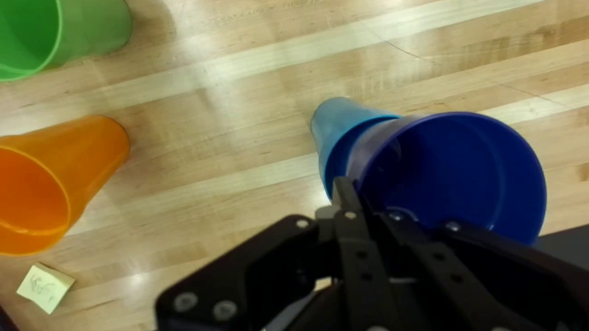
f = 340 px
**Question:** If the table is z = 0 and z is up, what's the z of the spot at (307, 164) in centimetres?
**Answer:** 0 centimeters.

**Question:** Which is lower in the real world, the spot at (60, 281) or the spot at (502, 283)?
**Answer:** The spot at (60, 281).

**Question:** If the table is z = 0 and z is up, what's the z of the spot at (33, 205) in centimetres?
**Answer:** 10 centimeters.

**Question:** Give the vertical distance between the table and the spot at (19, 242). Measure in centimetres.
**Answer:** 14 centimeters.

